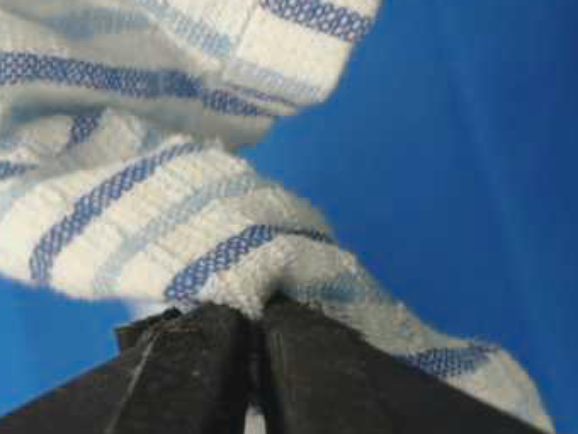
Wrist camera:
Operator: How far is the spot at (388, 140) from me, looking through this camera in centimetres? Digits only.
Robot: 47.9
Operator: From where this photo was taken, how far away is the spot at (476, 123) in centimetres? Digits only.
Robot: 48.3
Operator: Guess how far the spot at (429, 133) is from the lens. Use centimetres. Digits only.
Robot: 48.1
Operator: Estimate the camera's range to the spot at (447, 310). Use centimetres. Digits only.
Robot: 46.0
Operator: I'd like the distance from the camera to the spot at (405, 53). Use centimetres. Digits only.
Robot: 48.6
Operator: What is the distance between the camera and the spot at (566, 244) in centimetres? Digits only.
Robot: 47.3
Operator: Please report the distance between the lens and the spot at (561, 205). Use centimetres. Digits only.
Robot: 47.7
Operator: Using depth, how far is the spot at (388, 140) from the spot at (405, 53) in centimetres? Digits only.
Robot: 3.9
